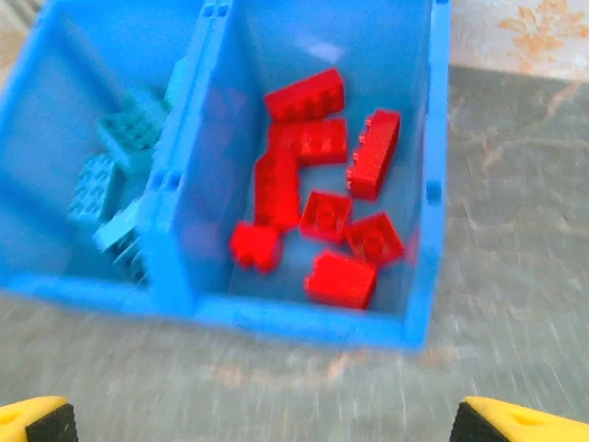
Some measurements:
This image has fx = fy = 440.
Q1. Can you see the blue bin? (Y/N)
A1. Y

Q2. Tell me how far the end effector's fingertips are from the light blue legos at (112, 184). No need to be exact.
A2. 330 millimetres

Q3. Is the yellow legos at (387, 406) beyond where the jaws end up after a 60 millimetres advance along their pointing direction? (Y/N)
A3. No yellow legos in view

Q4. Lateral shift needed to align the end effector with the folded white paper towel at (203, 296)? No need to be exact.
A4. Not found

